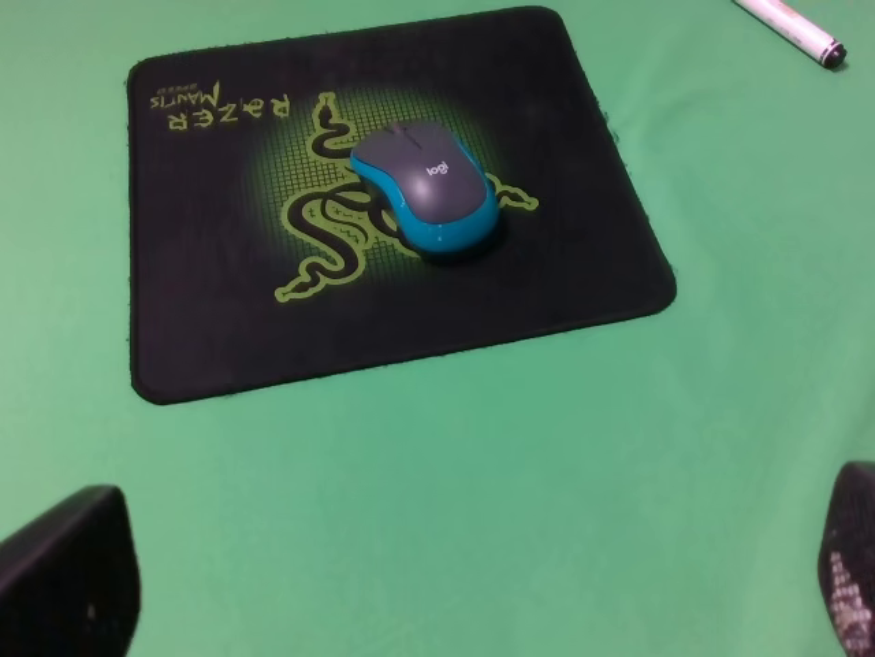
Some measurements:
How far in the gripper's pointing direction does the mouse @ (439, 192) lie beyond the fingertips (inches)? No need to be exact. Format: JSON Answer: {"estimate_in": 12}
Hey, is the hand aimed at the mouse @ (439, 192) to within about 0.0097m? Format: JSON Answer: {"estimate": false}
